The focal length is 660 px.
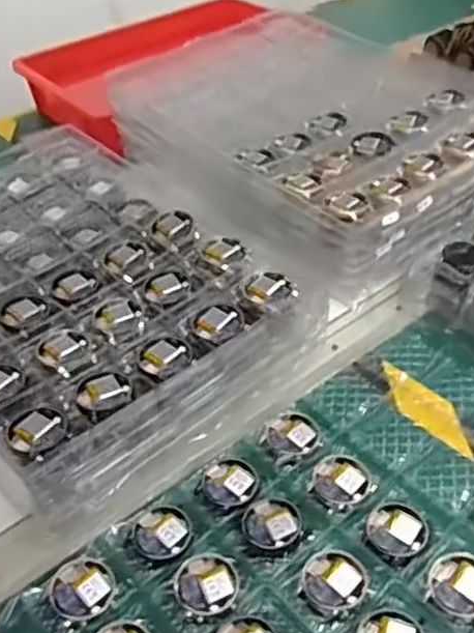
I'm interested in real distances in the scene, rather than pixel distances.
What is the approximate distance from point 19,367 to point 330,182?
1.152 feet

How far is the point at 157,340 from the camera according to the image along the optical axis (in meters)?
0.553

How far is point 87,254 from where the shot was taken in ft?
2.176

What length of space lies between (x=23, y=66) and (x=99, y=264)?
580 mm

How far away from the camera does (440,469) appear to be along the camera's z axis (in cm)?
52.5

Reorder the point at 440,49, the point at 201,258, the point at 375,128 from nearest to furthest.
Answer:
1. the point at 201,258
2. the point at 375,128
3. the point at 440,49

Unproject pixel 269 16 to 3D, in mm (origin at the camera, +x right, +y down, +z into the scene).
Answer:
(45, -414, 961)

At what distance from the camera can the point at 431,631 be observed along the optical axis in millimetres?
422

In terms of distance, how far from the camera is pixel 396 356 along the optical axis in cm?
61.9

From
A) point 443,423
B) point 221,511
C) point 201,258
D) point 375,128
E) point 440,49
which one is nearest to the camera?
point 221,511

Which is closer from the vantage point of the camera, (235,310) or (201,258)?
(235,310)

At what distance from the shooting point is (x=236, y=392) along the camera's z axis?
55.9 centimetres

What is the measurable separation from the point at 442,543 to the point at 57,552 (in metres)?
0.284

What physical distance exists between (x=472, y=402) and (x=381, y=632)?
229mm

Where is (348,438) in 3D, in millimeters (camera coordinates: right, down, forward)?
(93, 104, 549)

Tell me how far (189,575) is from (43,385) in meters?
0.189

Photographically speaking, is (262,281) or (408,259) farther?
(408,259)

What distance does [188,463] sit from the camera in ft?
1.752

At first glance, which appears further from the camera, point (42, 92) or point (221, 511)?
point (42, 92)

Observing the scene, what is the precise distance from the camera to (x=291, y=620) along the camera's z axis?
438 millimetres

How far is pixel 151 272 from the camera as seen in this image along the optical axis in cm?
63.1

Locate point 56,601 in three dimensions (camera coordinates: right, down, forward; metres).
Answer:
(-0.127, 0.200, 0.450)

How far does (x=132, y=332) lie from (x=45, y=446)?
0.437 feet
